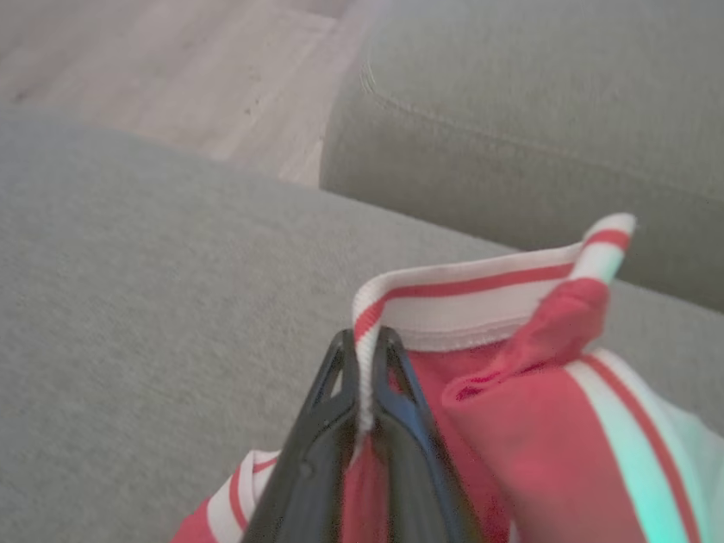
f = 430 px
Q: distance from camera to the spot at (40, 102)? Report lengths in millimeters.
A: Estimated at 840mm.
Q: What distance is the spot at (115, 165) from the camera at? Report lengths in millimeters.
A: Around 234mm.
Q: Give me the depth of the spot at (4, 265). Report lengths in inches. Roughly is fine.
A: About 7in from the camera.
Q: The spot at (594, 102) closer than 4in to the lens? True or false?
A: False.
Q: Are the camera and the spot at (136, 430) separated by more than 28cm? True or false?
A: False.
